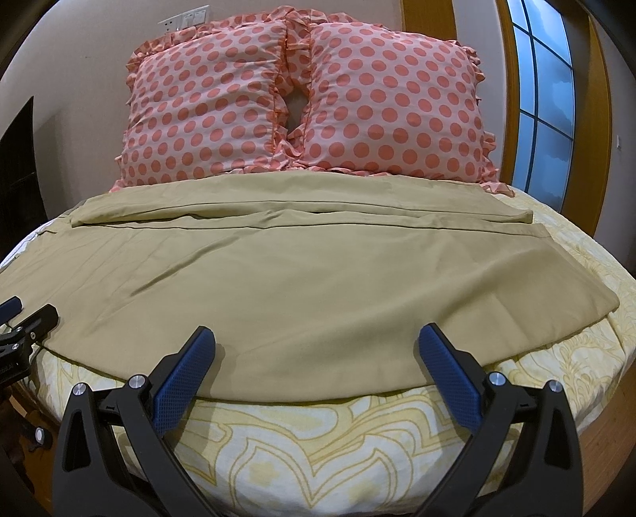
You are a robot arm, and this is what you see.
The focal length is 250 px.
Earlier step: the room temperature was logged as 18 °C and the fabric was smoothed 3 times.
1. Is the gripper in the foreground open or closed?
The gripper is open, with its two fingers spread wide apart.
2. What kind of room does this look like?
It looks like a bedroom.
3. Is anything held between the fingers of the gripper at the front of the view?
No, there is nothing held between the fingers.
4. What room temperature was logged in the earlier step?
The logged room temperature was 18 °C.
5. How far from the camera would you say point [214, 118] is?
about 0.392 m
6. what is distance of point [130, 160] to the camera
about 0.406 m
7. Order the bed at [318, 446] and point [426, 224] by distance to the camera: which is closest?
the bed at [318, 446]
